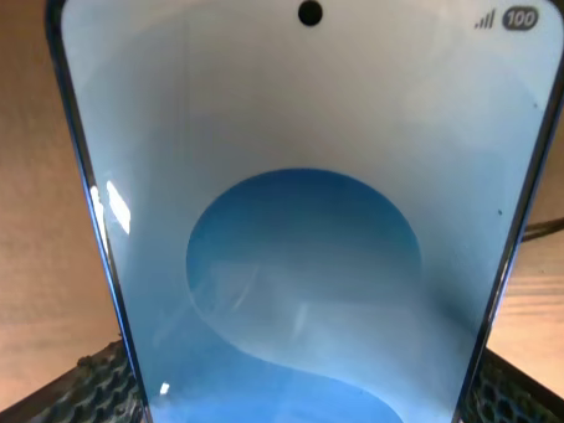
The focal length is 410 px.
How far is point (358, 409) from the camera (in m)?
0.089
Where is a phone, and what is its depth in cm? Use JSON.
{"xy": [313, 134], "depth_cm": 6.3}
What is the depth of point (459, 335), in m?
0.080
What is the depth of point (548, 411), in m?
0.063
